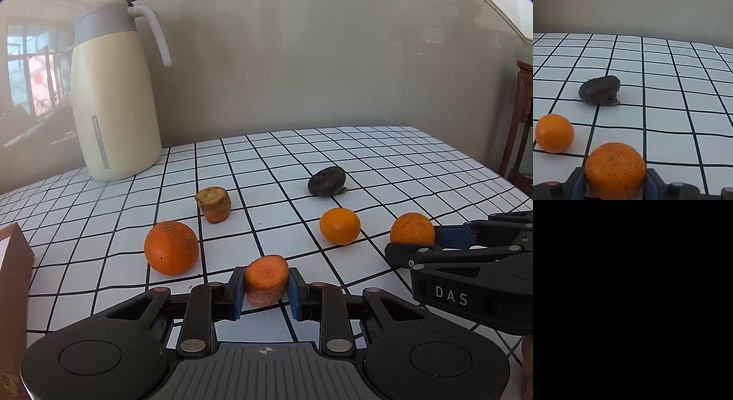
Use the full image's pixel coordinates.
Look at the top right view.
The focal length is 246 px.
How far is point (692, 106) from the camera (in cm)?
25.9
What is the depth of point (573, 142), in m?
0.206
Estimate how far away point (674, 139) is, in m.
0.213
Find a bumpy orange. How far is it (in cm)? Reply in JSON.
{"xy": [615, 171], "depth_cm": 12.9}
